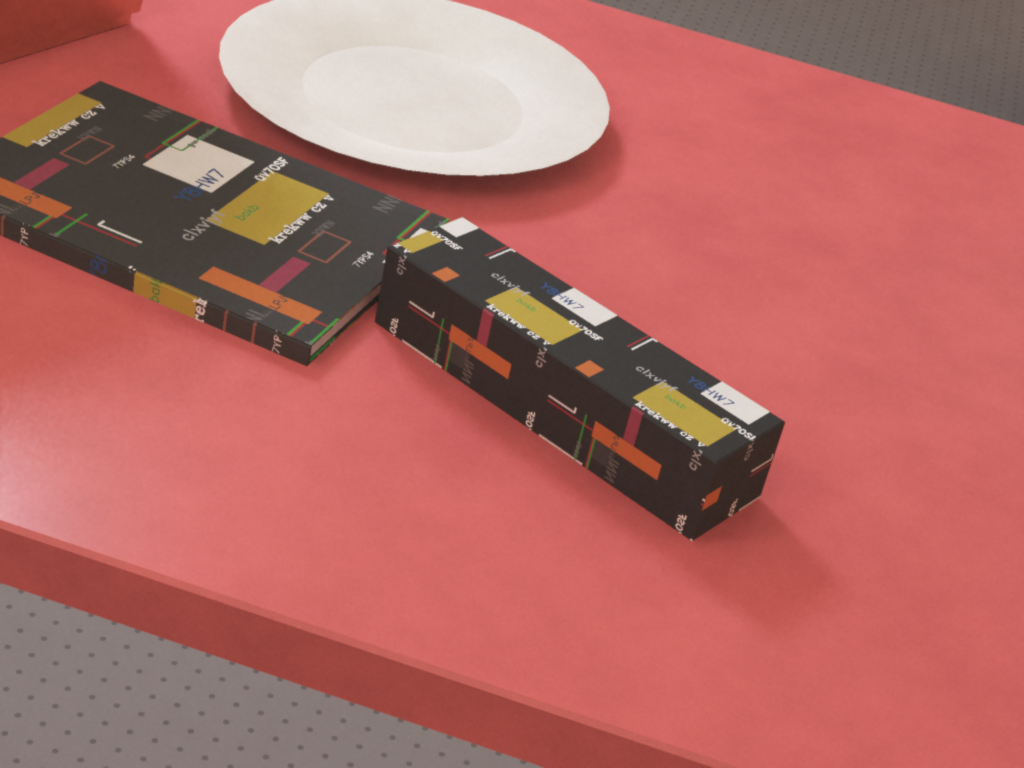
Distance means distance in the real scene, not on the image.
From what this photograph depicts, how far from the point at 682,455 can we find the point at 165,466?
19.8 cm

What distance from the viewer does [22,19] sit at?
92.7 centimetres

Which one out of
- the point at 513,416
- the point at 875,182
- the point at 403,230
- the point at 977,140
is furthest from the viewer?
the point at 977,140

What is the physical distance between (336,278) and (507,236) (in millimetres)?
111

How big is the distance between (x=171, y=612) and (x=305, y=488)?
7.6 centimetres

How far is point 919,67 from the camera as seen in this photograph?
10.789 ft

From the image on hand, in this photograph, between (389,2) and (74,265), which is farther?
(389,2)

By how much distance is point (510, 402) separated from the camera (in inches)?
30.32

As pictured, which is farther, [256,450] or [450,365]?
[450,365]

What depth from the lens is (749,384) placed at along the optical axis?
2.714 feet

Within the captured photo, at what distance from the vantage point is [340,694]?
662 millimetres

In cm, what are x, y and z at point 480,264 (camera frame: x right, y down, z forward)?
(-1.3, -5.1, 79.0)

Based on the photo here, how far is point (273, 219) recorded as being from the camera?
2.776ft

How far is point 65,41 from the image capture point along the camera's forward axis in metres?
0.967

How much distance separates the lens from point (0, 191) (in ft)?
2.700

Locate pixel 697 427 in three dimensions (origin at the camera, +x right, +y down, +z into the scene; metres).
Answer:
(0.072, 0.017, 0.721)

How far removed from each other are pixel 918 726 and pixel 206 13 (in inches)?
22.98
